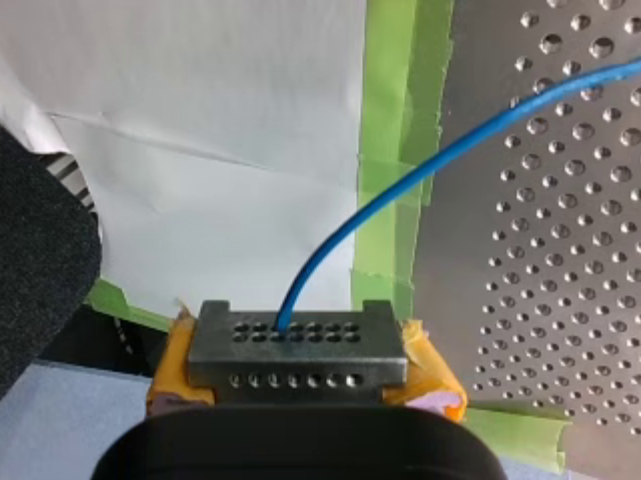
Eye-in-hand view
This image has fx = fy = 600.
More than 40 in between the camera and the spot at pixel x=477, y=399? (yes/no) no
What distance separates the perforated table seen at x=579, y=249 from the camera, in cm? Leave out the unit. 33.4
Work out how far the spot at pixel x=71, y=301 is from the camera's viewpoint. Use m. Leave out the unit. 0.502
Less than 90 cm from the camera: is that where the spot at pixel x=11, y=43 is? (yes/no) yes
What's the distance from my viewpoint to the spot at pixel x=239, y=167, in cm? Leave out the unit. 40.3
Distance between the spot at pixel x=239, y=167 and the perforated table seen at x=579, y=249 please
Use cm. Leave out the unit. 21.2
